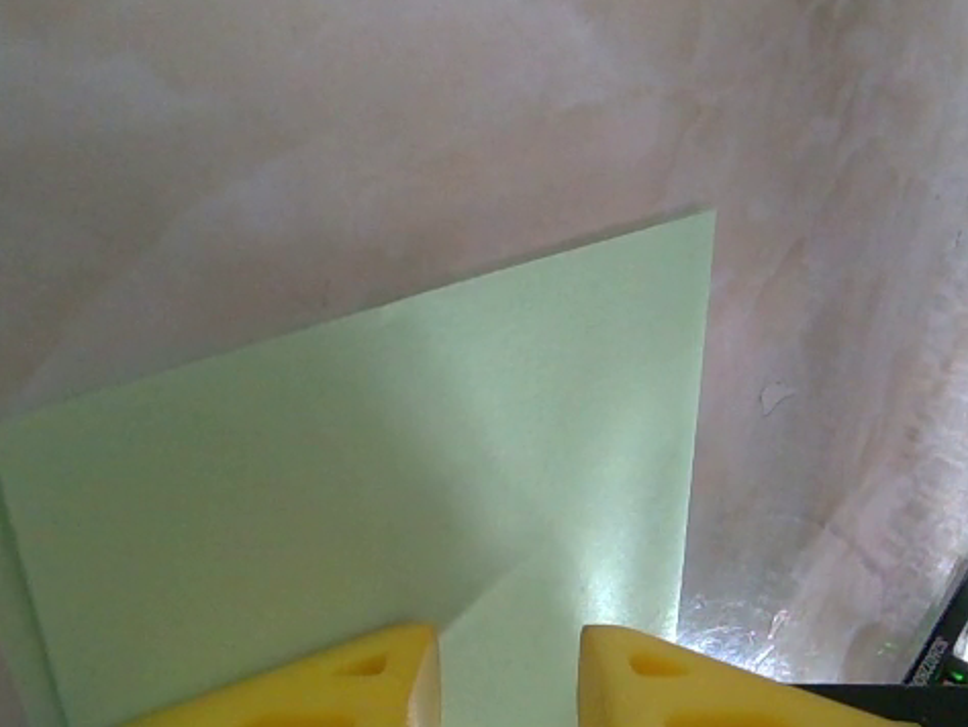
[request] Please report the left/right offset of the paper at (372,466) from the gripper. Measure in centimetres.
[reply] left 1.4
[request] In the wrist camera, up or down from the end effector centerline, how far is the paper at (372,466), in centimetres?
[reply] up 2.7
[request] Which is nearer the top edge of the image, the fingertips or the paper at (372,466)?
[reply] the paper at (372,466)
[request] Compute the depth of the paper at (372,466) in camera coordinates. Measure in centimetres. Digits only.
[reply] 8.2
